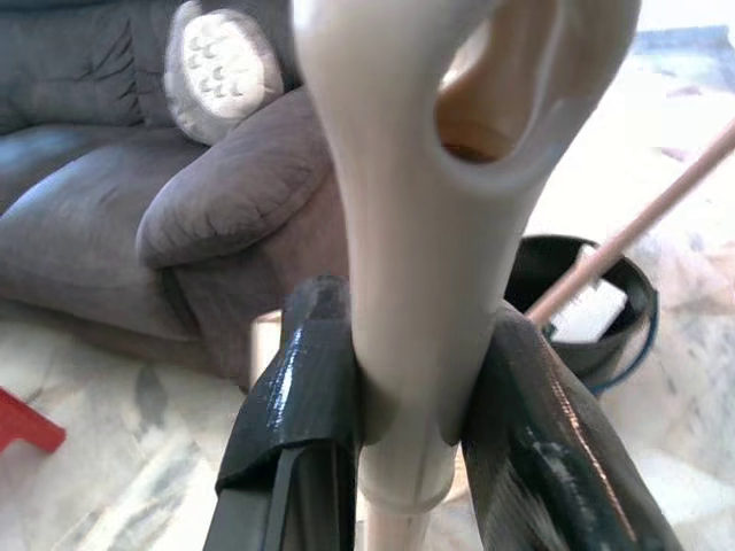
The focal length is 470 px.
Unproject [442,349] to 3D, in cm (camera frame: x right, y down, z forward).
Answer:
(1.0, 1.1, 6.5)

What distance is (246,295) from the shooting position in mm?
760

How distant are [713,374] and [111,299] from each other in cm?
116.8

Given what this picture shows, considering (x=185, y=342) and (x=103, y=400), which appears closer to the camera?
(x=185, y=342)

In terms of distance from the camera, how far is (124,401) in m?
1.058

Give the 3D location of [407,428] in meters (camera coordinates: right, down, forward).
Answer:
(0.006, 0.026, 0.077)

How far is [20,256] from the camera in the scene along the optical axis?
91.9 cm

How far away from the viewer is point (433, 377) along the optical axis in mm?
68

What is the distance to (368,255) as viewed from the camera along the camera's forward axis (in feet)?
0.199

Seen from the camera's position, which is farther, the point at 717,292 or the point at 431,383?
the point at 717,292

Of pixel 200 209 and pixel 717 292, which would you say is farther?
pixel 717 292

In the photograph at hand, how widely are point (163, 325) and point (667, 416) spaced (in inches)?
37.40

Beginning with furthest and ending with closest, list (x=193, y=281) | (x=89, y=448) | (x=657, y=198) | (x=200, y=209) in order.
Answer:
1. (x=89, y=448)
2. (x=193, y=281)
3. (x=200, y=209)
4. (x=657, y=198)

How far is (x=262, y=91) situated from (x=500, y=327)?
0.966 meters

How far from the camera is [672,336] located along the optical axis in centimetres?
99.0

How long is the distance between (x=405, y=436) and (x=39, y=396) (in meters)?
1.331

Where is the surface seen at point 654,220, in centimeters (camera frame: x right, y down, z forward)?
(21.8, -3.7, 35.7)

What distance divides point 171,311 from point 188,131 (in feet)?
1.401

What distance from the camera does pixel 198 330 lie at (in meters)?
0.862

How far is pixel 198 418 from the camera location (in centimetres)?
99.3

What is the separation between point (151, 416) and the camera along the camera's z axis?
1.015 m

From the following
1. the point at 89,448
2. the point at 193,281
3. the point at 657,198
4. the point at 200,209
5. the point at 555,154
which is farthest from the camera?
the point at 89,448

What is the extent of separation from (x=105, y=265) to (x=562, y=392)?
0.926 metres
